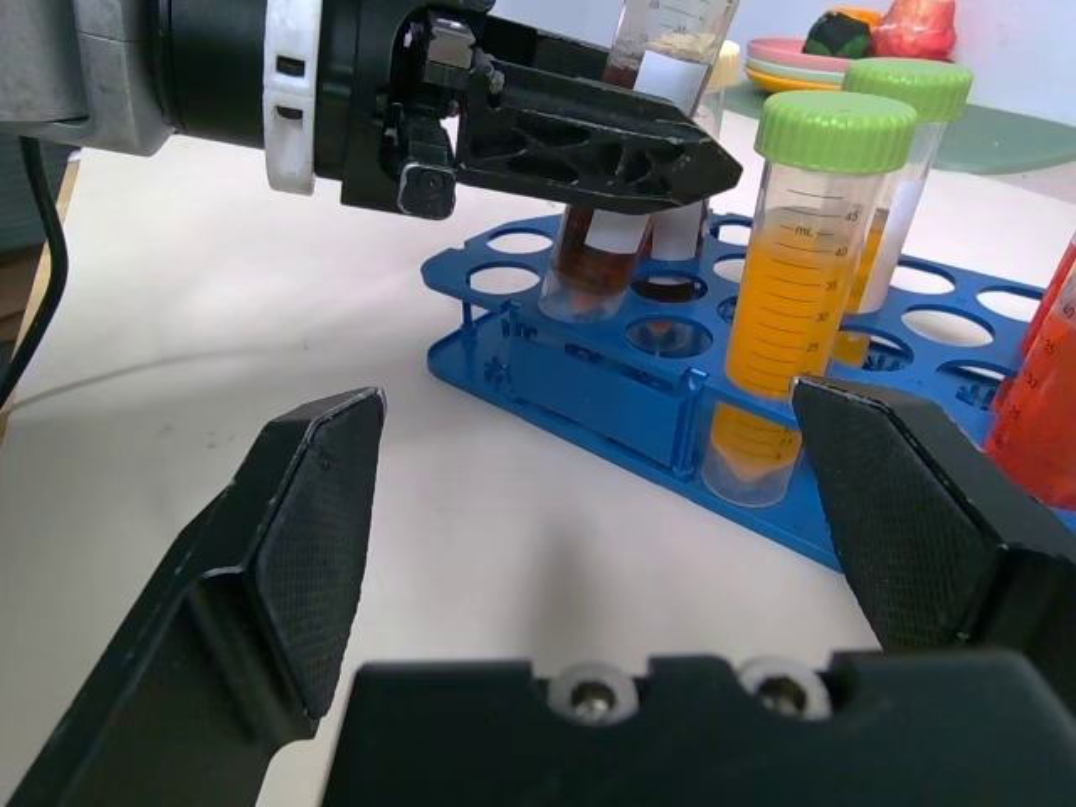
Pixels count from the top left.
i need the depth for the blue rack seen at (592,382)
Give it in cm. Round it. 21 cm
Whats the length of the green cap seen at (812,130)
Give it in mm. 33 mm
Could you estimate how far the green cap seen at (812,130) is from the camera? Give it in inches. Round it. 5 in
